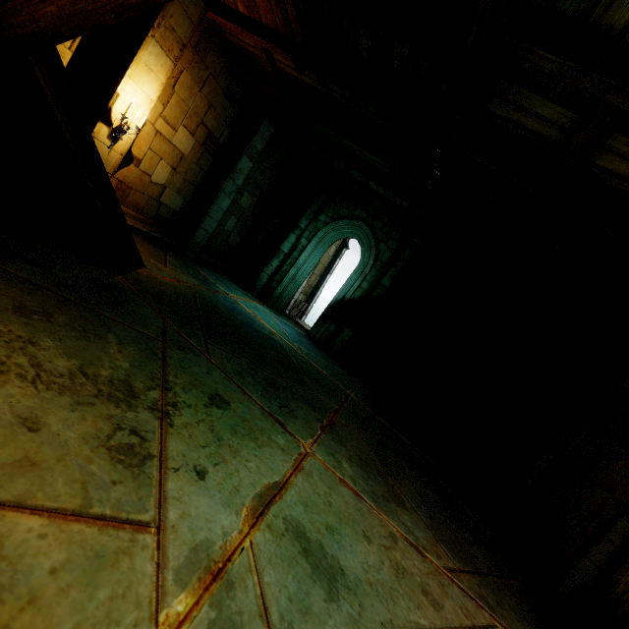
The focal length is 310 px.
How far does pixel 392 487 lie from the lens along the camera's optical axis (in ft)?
14.8

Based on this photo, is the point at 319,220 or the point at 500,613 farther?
the point at 319,220

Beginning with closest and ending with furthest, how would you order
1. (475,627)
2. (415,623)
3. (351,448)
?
1. (415,623)
2. (475,627)
3. (351,448)

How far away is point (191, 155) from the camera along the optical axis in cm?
835

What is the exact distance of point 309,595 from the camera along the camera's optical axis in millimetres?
2094

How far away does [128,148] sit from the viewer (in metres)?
6.38

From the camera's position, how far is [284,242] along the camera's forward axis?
37.4 feet

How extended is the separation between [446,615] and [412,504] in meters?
1.63

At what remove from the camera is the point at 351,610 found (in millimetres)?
2205

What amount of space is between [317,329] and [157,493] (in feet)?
29.8

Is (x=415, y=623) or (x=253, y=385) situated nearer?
(x=415, y=623)

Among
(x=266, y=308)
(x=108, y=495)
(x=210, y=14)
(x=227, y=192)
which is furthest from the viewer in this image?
(x=266, y=308)

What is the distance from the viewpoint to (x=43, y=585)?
1.31 metres

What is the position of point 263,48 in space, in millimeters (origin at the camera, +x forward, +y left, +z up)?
(6465, 1040, 5465)

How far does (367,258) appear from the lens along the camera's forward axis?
1095 centimetres

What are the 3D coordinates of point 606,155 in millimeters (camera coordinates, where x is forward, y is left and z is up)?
(3830, -3561, 1933)

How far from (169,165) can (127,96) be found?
2151mm

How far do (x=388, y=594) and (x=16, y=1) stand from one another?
573 cm

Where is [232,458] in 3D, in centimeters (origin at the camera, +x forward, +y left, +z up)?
(280, 73, -128)

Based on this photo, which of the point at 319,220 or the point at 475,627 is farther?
the point at 319,220

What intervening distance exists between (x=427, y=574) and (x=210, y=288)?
23.0ft

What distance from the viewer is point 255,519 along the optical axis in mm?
2357

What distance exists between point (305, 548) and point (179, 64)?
8.96m
